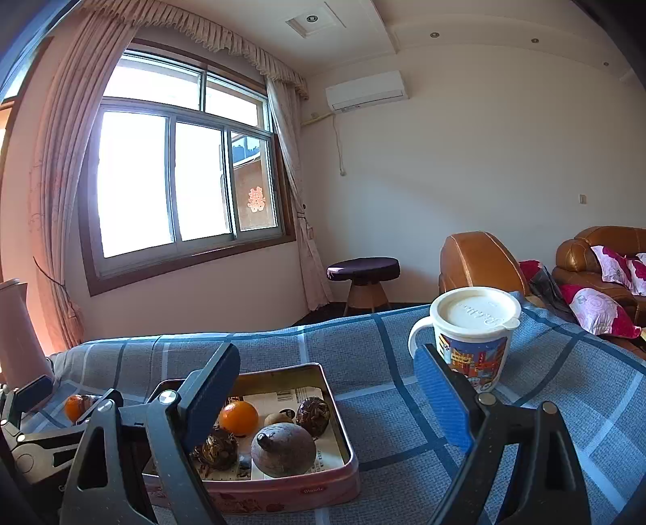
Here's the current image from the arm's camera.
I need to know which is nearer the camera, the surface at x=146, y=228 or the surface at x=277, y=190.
The surface at x=146, y=228 is the nearer one.
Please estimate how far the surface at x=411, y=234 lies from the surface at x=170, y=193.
approx 2.02 m
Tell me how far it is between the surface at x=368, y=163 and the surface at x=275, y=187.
Approximately 0.93 m.
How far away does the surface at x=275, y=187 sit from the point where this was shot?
I'd estimate 2.18 m.
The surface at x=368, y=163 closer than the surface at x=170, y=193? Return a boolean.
false
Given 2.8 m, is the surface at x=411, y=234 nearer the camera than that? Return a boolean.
true
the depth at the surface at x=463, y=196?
Maybe 1.93 m.
